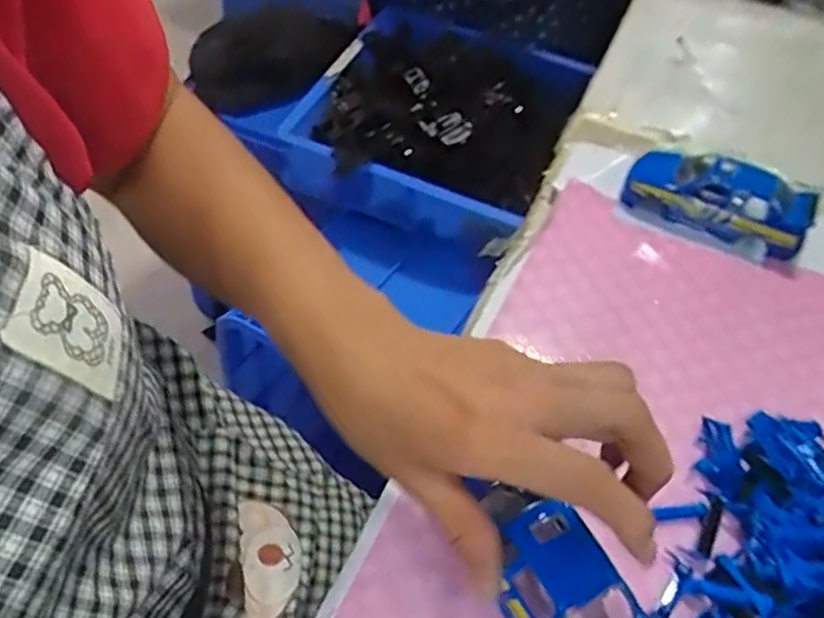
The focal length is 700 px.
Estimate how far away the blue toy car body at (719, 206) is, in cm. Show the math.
Endpoints: (630, 168), (809, 230)
Real size ≈ 13.5 cm
Size in the image = √((809 - 630)² + (230 - 168)²) = 189 px
Depth = focal length × real size / size in the image = 700 × 13.5 / 189 = 50.0 cm
